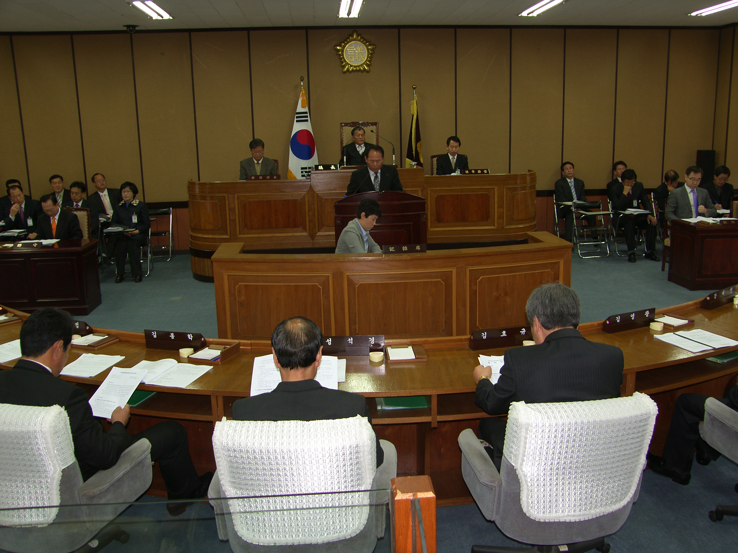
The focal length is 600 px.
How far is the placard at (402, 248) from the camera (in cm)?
528.2
